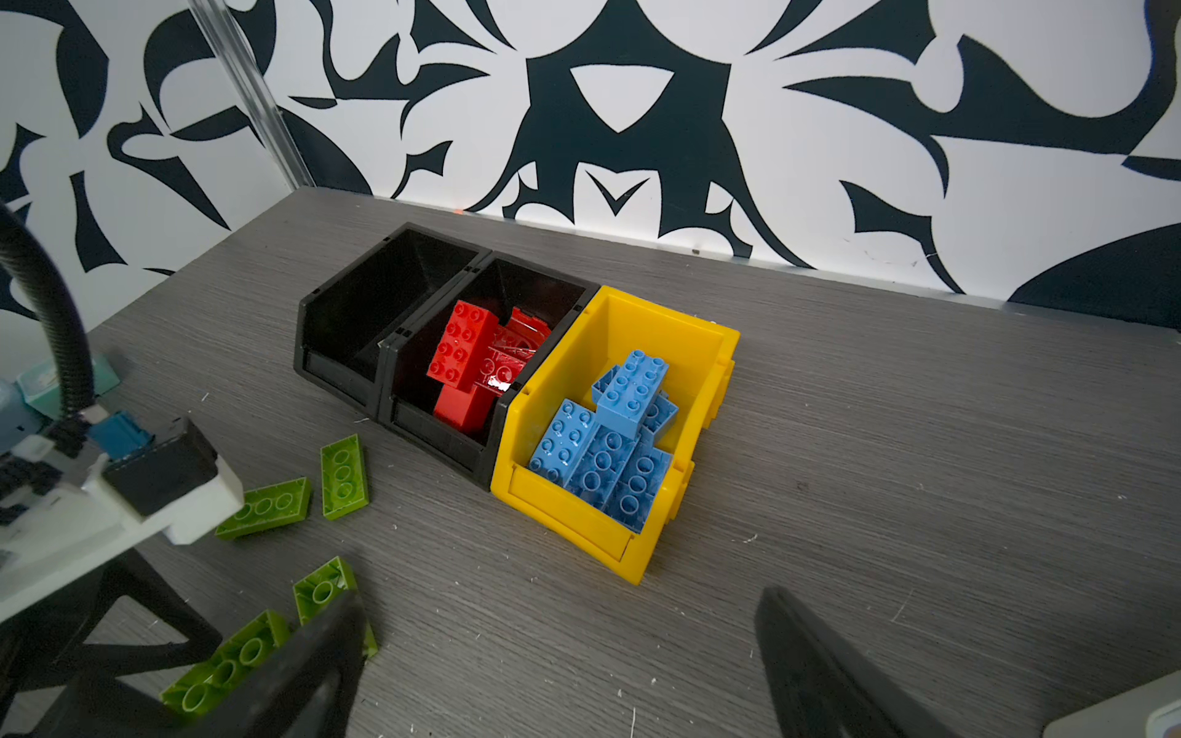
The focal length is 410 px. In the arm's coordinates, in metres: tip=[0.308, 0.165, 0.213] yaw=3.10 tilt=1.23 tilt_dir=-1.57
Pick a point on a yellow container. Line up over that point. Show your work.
Yellow container: pixel (562, 511)
Where the gripper would land: (600, 719)
Gap right in the image: about -0.017 m
Gap up in the image: about 0.100 m
Image right, in the arm's axes = (cos(yaw), sin(yaw)) = (cos(3.10), sin(3.10)) = (-0.999, 0.042)
Image up, in the arm's axes = (-sin(yaw), cos(yaw)) = (-0.042, -0.999)
Move = gap right * image right + gap up * image up = -0.017 * (-0.999, 0.042) + 0.100 * (-0.042, -0.999) = (0.013, -0.101) m
Goal = tip + move = (0.308, 0.165) + (0.013, -0.101) = (0.321, 0.064) m
Distance to move = sqrt(0.013^2 + (-0.101)^2) = 0.102 m
Lined up before the move (within 0.02 m)? 0.102 >= 0.02, so no
